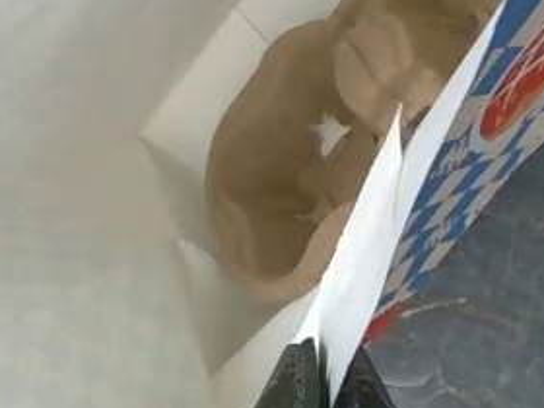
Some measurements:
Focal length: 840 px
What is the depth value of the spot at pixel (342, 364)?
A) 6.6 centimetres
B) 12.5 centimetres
B
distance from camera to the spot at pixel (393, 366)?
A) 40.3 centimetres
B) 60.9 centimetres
A
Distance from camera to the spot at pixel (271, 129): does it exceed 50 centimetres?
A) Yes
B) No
B
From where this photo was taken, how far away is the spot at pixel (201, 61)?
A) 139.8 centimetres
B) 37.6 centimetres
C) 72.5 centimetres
B
